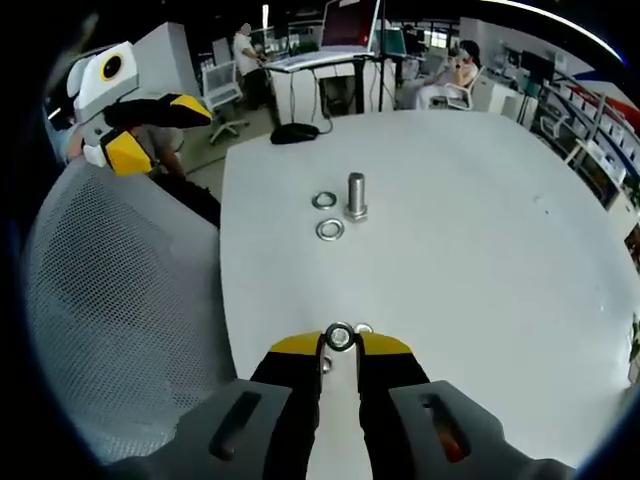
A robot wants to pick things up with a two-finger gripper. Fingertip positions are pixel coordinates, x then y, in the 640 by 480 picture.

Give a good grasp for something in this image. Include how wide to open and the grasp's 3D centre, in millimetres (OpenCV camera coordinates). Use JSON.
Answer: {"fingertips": [[337, 195], [375, 197]], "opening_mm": 47, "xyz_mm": [28, -52, 253]}

